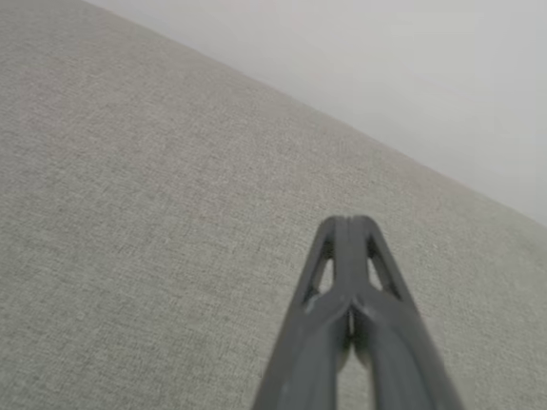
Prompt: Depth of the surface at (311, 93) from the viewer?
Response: about 62.5 cm

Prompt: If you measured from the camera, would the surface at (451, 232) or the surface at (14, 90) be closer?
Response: the surface at (14, 90)

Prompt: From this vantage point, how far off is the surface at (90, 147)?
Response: about 29.6 cm

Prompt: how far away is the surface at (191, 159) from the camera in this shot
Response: about 32.0 cm

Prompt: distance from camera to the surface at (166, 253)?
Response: about 25.6 cm

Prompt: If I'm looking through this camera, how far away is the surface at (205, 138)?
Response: about 34.3 cm

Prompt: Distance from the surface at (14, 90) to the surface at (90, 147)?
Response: about 7.0 cm

